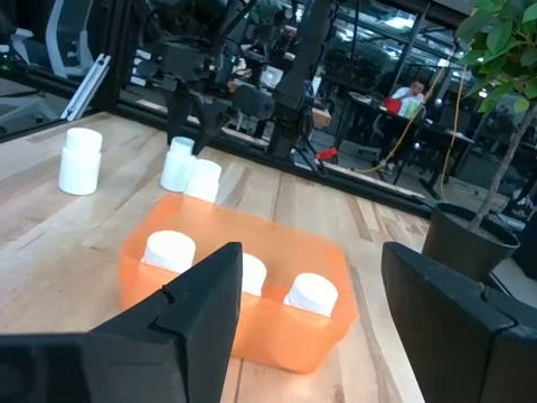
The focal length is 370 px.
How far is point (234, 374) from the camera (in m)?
0.279
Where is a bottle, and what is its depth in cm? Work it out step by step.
Position in the image: (81, 157)
Opposite edges: (76, 194), (85, 128)
Span in the image = sqrt((85 - 76)^2 + (194 - 128)^2) = 67 px
Physical span: about 7.6 cm
Depth = focal length * physical span / span in the image = 370 * 7.6 / 67 = 42.0 cm
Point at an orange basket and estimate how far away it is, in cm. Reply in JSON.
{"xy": [286, 337], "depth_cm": 27.8}
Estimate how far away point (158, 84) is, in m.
0.480
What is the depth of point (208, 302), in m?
0.075
